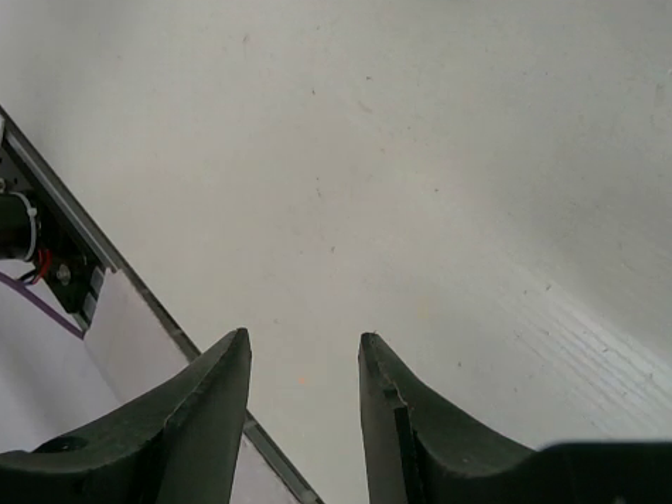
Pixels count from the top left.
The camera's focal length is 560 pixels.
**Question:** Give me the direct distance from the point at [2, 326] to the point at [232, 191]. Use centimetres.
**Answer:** Approximately 44.1 centimeters

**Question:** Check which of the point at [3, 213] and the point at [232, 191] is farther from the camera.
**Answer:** The point at [3, 213]

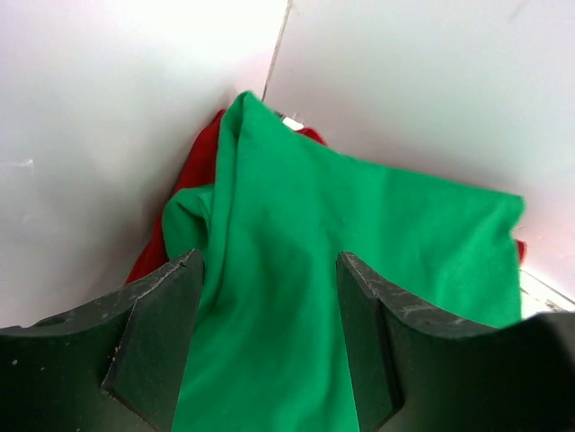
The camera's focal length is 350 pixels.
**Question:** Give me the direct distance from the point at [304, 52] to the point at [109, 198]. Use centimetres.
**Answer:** Approximately 15.1 centimeters

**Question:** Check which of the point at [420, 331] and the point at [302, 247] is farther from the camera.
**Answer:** The point at [302, 247]

